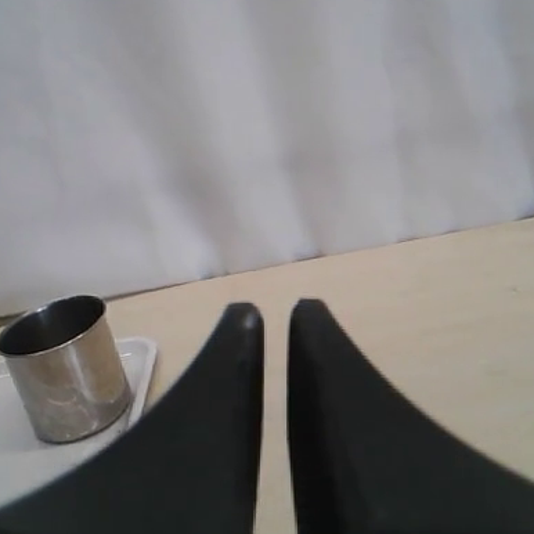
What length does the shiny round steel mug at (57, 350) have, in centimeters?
10.9
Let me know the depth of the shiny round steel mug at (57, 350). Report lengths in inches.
19.3
